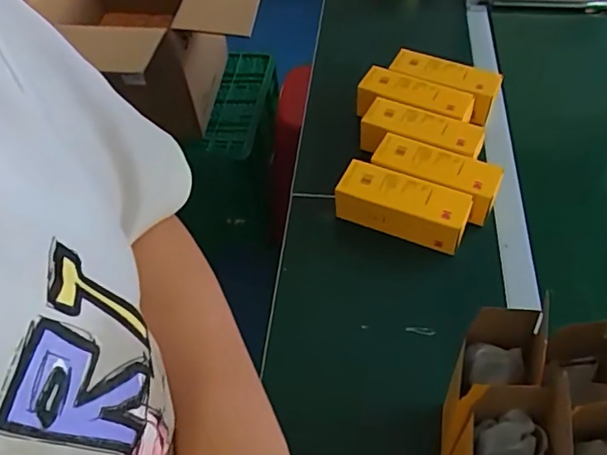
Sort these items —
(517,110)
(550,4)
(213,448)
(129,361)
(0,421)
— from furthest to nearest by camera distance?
1. (517,110)
2. (550,4)
3. (213,448)
4. (129,361)
5. (0,421)

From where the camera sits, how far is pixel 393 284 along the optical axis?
92.3cm

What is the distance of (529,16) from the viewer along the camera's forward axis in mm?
1095

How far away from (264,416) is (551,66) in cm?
120.8

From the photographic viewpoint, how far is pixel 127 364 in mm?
196

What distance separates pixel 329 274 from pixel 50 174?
29.98 inches

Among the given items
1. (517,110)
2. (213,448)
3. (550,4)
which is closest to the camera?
(213,448)

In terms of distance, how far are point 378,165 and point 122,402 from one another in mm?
603

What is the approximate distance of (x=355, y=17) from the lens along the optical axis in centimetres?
122.3

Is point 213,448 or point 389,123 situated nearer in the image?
point 213,448

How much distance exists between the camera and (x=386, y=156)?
760 mm

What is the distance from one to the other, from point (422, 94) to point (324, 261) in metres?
0.327

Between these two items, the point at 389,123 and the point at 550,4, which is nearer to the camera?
the point at 389,123

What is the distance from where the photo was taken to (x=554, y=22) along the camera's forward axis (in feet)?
3.635

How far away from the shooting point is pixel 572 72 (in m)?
1.219

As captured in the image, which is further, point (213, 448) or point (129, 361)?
point (213, 448)

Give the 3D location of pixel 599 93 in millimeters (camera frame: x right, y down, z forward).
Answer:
(709, -321, 1243)

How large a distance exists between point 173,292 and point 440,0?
1002mm

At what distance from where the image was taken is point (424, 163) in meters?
0.735

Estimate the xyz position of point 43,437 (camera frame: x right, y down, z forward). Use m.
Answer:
(-0.077, 0.062, 0.165)

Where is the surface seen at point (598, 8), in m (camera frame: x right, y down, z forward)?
(0.606, -0.451, 1.065)

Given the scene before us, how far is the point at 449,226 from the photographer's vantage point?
680mm

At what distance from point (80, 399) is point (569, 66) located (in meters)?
1.310
